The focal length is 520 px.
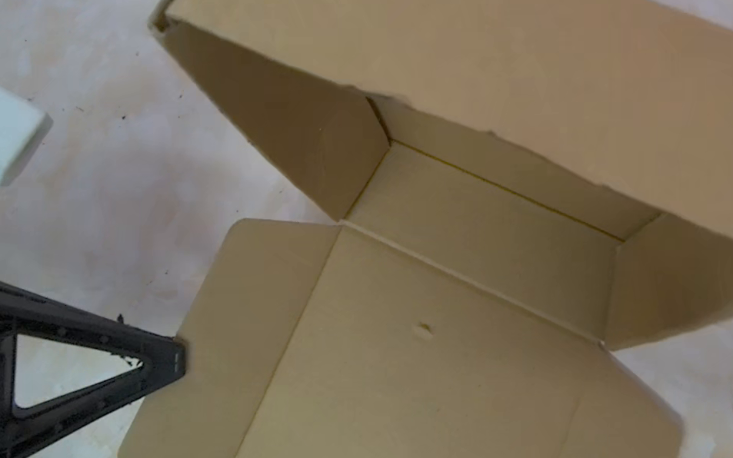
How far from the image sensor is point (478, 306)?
25.5 cm

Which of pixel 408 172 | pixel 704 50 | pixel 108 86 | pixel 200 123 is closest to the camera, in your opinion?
pixel 704 50

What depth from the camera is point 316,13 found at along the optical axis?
0.133 meters

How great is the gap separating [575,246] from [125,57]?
36.1 cm

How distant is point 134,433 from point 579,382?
21.8 cm

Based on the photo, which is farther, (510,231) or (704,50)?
(510,231)

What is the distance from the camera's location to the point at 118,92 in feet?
1.402

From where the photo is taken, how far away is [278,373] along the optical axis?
0.907 feet

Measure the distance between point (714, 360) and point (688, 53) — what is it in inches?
6.39

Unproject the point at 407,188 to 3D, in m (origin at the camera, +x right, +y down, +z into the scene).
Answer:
(0.024, -0.020, 0.278)

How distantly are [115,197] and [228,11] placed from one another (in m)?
0.292

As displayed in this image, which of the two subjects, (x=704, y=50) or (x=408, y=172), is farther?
(x=408, y=172)

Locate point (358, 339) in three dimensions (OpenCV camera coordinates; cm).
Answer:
(-0.1, 5.2, 27.0)

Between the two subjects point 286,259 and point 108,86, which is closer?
point 286,259

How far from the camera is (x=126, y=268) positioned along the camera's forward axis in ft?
1.237

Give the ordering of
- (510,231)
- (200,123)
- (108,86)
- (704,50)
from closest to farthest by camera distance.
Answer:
(704,50)
(510,231)
(200,123)
(108,86)

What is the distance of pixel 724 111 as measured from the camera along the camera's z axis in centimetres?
10.2

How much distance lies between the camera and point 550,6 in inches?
4.77

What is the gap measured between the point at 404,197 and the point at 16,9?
415 millimetres

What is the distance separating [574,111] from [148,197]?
0.333 m

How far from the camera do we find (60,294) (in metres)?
0.395

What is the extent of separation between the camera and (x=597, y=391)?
0.228 metres

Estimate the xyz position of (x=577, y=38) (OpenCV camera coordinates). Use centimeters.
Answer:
(5.1, -4.3, 11.7)
